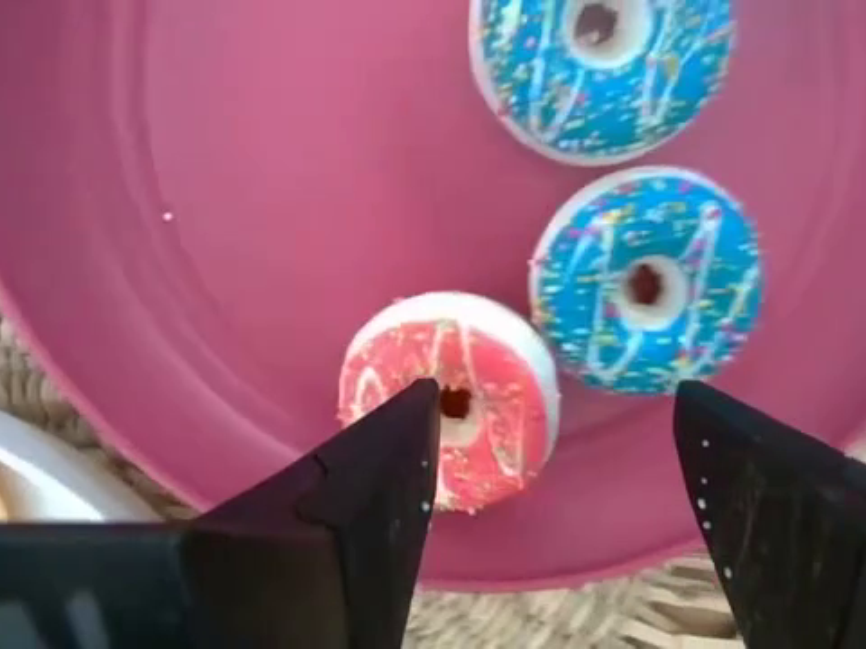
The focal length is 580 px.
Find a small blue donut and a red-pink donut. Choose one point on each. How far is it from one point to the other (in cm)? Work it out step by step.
Small blue donut: at (644, 262), depth ≈ 11.9 cm
Red-pink donut: at (448, 336), depth ≈ 11.5 cm
Offset in the image plane ≈ 4.3 cm
Depth offset = 11.9 - 11.5 = 0.4 cm
Total distance = √(offset in the image plane² + depth offset²) = √(4.3² + 0.4²) = 4.3 cm
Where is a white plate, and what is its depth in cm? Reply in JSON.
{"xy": [55, 485], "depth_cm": 11.9}
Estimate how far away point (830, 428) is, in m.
0.127
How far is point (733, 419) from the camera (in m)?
0.088
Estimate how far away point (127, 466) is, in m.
0.140
